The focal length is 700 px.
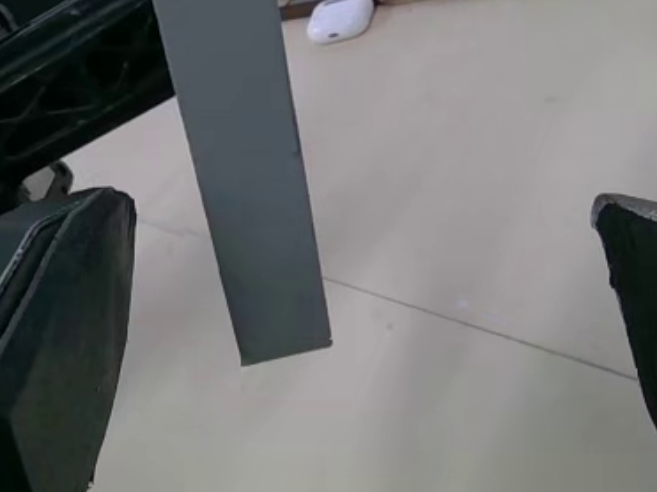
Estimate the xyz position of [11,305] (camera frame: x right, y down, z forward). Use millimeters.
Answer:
(-30, 6, 65)

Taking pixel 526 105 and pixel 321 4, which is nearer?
pixel 526 105

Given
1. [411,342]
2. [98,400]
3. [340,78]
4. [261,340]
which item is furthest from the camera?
[340,78]

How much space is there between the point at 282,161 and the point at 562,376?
8.03 inches

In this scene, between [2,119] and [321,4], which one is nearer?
[2,119]

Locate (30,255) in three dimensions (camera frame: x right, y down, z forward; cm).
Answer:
(-3.1, 0.1, 7.0)

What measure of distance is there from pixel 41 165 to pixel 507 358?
0.20m

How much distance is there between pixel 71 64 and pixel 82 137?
0.02 m

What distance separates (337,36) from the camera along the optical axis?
50.4 centimetres

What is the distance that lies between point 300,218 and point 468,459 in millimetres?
188

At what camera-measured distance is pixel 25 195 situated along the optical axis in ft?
0.50

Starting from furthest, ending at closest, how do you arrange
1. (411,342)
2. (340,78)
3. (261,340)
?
(340,78)
(411,342)
(261,340)

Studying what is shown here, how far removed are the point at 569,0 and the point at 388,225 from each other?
0.19 m

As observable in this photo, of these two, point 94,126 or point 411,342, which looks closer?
point 94,126

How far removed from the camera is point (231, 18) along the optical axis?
88 mm

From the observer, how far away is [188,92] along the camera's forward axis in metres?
0.09

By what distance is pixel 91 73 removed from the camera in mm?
129

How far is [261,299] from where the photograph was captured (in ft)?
0.36

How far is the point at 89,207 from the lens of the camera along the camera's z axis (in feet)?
0.28

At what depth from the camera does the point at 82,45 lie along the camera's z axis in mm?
124

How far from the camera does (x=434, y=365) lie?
0.967 ft

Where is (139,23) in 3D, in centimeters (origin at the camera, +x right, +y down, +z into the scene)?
(-3.5, -4.1, 12.5)

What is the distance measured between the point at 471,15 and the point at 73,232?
424 millimetres
